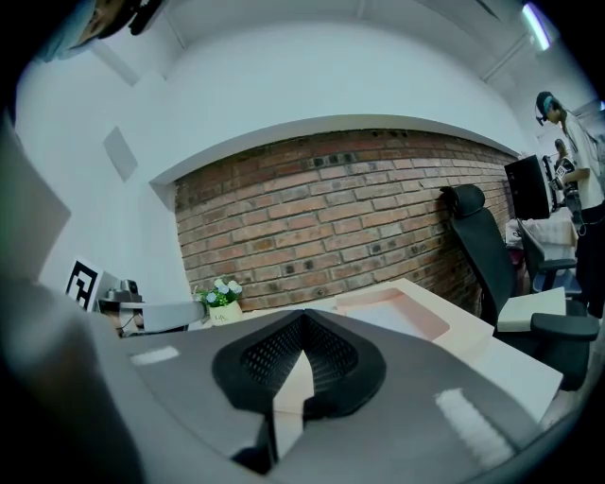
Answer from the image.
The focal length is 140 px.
Q: camera to the brick wall located at (x=321, y=228) distance pls
I need it in mm. Format: JSON
A: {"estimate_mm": 555}
Q: Between the point at (x=254, y=113) and the brick wall located at (x=321, y=228), what's the distance in mm? Format: JSON
A: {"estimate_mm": 512}
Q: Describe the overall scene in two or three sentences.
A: A wide fisheye view shows an indoor workspace with white walls and a section of exposed brick. A black gripper is in the foreground over a light-coloured table, with a small potted plant and a pinkish tray nearby. On the right there is a black office chair, and a person stands in the background.
Q: Which is closer to the camera if you compare the point at (x=287, y=187) and the point at (x=424, y=290)? Format: JSON
A: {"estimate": "point at (x=424, y=290)"}
Q: What's the camera depth reading for the point at (x=218, y=207) in mm? Format: JSON
A: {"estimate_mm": 564}
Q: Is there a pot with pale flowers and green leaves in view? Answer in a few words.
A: Yes, there is one.
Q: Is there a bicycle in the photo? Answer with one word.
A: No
